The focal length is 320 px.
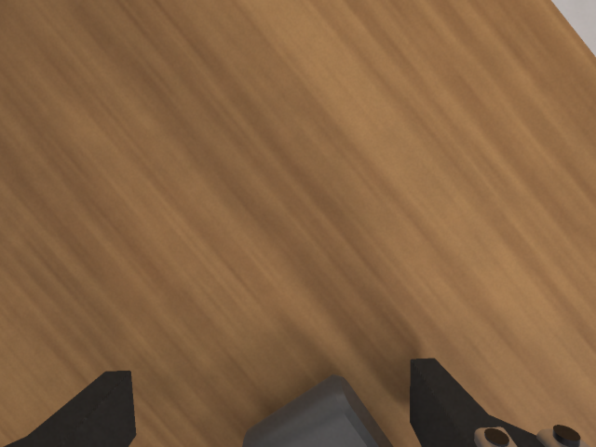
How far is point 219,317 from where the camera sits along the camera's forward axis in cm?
11.1

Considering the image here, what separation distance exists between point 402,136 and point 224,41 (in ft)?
0.217

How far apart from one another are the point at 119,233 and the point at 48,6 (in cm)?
7.9

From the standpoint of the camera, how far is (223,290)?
0.110 metres

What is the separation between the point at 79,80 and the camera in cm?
11.0

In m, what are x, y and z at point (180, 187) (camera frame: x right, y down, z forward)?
(-0.040, -0.012, 0.109)

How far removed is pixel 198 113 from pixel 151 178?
0.090ft

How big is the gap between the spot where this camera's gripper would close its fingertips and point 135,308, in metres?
0.057

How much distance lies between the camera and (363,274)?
0.348ft

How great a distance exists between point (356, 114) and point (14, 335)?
144 millimetres

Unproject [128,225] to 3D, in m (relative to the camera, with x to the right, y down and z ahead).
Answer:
(-0.058, 0.001, 0.112)

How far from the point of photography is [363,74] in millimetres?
102

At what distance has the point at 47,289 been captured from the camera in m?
0.116

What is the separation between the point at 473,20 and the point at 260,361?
133 millimetres

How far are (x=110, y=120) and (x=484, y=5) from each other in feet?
0.418

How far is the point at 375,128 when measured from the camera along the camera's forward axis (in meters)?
0.102

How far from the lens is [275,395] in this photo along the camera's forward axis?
0.111 m

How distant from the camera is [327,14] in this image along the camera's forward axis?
0.333ft

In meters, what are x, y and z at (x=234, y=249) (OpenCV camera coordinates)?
(-0.022, 0.009, 0.109)

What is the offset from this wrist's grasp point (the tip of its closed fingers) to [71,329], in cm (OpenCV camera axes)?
(-7.3, -1.9, 1.3)
